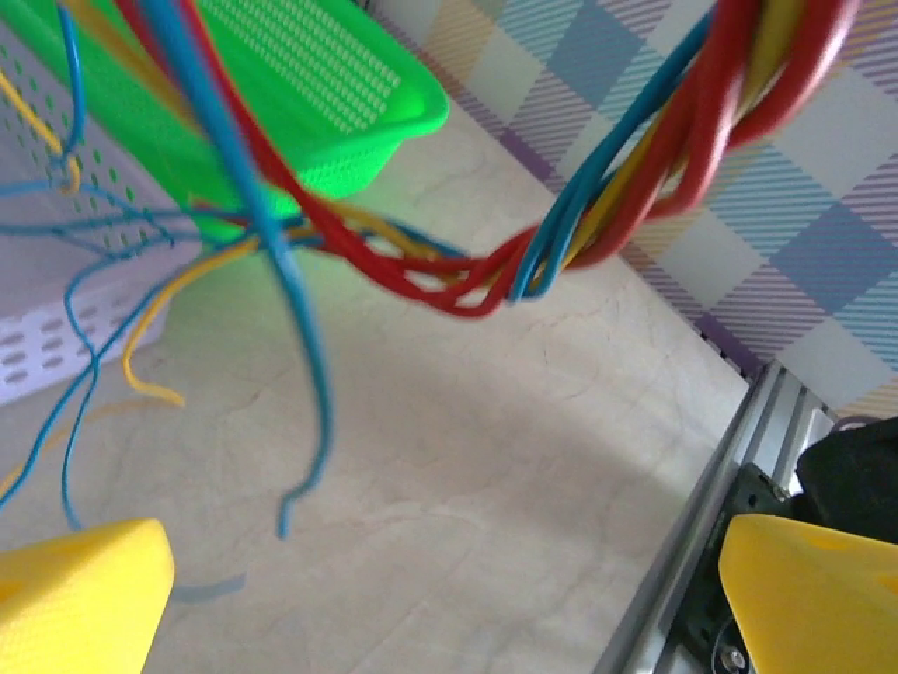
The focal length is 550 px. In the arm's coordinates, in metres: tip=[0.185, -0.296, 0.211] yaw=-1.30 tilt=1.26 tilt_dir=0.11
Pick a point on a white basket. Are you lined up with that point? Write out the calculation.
White basket: at (42, 351)
Where the gripper would land if lowered straight down: below the picture
Error right in the picture ≈ -0.119 m
Error up in the picture ≈ 0.122 m
Picture right, in the arm's axes = (cos(yaw), sin(yaw)) = (cos(-1.30), sin(-1.30)) = (0.267, -0.964)
Picture up, in the arm's axes = (-sin(yaw), cos(yaw)) = (0.964, 0.267)
Move = error right × picture right + error up × picture up = -0.119 × (0.267, -0.964) + 0.122 × (0.964, 0.267) = (0.086, 0.147) m
New position = tip + move = (0.185, -0.296) + (0.086, 0.147) = (0.271, -0.149) m
Distance to move = √(0.086² + 0.147²) = 0.170 m
Lined up (within 0.02 m)? 0.170 ≥ 0.02, so no
